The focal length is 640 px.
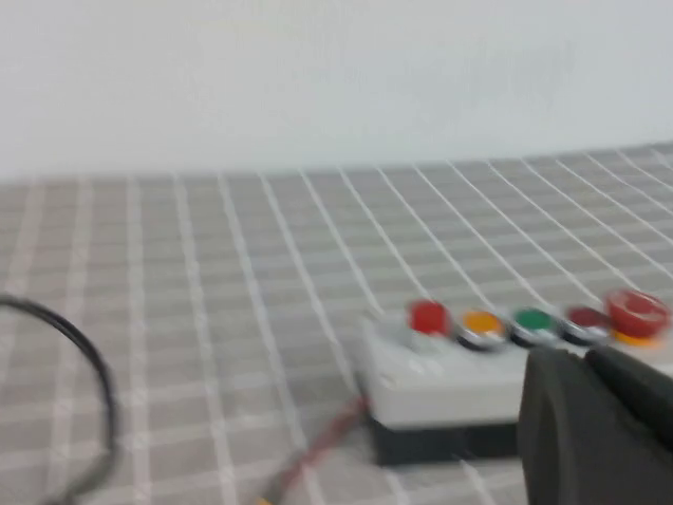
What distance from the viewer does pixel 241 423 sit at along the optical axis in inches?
16.55

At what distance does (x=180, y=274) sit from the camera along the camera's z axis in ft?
1.895

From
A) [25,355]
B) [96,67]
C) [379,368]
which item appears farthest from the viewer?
[96,67]

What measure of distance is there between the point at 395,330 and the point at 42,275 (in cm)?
34.6

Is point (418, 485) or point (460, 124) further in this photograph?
point (460, 124)

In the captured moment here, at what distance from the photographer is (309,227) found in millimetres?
659

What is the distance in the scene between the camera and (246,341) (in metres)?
0.494

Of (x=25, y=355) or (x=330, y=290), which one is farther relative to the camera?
(x=330, y=290)

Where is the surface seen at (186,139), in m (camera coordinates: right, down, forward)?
(-0.171, -0.129, 0.733)

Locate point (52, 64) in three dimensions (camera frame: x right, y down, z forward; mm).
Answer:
(-292, -193, 662)

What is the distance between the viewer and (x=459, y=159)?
2.715 ft

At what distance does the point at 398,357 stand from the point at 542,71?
550mm

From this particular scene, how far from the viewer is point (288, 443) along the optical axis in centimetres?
40.6

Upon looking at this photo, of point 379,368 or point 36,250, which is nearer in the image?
point 379,368

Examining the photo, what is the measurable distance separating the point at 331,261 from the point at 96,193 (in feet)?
0.969

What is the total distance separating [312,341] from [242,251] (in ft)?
0.508

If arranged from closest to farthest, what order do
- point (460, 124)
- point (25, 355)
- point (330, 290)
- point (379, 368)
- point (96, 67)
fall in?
point (379, 368)
point (25, 355)
point (330, 290)
point (96, 67)
point (460, 124)

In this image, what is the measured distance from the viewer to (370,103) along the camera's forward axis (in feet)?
2.499

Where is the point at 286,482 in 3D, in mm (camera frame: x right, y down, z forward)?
(-29, 137, 379)

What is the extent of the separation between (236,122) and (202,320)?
0.982 feet

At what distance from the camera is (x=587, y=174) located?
794mm

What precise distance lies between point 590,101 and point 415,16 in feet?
0.884

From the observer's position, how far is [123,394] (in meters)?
0.441
